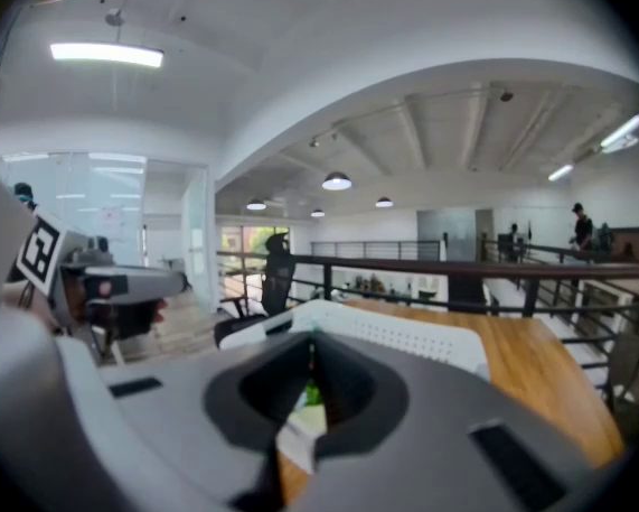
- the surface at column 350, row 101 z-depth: 0.96 m.
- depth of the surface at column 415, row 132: 3.19 m.
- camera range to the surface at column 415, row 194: 5.47 m.
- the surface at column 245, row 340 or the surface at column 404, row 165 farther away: The surface at column 404, row 165.
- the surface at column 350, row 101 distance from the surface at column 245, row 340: 1.51 m.
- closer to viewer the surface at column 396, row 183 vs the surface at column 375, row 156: The surface at column 375, row 156.
